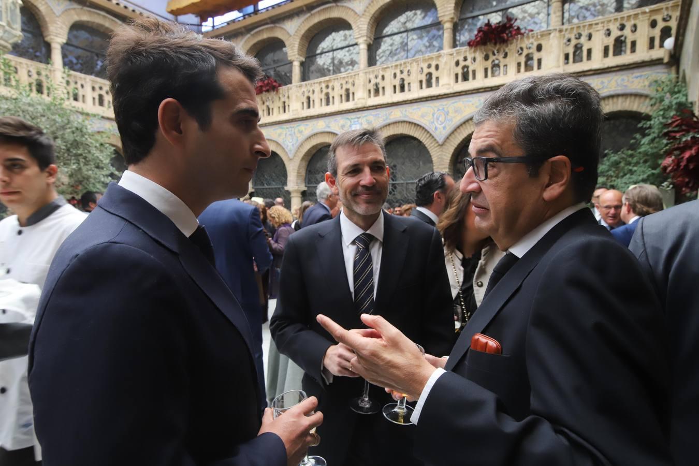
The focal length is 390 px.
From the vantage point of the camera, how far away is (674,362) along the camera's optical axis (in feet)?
3.36

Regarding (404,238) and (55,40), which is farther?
(55,40)

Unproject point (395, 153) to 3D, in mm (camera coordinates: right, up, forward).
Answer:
(1260, 2186, 10734)

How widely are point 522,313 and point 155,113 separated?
103 cm

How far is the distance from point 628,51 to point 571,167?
855cm

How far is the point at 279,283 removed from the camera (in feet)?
6.81

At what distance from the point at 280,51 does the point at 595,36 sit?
918cm

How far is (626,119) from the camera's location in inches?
316

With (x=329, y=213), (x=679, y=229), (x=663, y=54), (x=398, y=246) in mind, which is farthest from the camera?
(x=663, y=54)

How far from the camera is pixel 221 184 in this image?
3.32 ft

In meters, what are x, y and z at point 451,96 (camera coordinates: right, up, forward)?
(2.40, 3.21, 9.18)

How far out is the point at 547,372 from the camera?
0.85 meters

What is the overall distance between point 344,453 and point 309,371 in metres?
0.39

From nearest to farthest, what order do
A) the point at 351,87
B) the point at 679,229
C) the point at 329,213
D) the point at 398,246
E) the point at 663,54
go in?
the point at 679,229, the point at 398,246, the point at 329,213, the point at 663,54, the point at 351,87

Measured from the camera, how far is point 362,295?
191 cm

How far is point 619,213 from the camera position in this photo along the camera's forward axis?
472 centimetres

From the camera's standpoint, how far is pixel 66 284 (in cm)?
71

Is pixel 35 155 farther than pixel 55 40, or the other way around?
pixel 55 40

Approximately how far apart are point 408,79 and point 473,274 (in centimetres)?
847

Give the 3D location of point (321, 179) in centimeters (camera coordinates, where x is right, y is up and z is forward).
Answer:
(-86, 161, 1183)

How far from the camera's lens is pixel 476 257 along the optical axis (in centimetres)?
265

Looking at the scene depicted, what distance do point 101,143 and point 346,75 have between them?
652 centimetres
